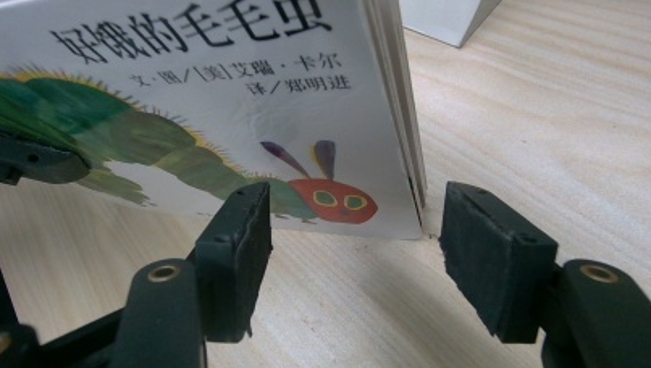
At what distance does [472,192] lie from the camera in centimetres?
9.0

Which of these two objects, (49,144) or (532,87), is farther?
(532,87)

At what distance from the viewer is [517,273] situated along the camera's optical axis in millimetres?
69

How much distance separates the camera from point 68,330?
18.9cm

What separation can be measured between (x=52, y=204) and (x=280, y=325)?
19.0 cm

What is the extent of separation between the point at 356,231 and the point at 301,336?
0.050m

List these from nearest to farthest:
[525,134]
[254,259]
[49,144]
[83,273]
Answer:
1. [254,259]
2. [49,144]
3. [525,134]
4. [83,273]

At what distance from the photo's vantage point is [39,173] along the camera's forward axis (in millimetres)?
121

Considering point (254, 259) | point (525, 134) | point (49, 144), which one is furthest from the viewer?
point (525, 134)

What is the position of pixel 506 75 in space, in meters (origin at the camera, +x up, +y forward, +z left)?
(0.052, 0.165, -0.086)

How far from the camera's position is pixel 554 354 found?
0.217ft

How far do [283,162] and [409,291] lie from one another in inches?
3.20

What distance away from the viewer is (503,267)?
0.232 ft

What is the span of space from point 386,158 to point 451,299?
0.078 m

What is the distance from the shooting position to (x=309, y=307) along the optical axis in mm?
153

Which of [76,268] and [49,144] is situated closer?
[49,144]

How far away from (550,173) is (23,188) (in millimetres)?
329

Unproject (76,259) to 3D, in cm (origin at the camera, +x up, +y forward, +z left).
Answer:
(-4.5, 20.8, 14.9)

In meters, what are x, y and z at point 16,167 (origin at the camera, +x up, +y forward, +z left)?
(0.006, 0.116, 0.103)

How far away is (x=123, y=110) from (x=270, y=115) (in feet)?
0.176

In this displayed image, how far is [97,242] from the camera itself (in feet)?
0.682

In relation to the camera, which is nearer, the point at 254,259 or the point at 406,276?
the point at 254,259

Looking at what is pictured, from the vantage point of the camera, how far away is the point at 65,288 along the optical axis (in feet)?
0.664
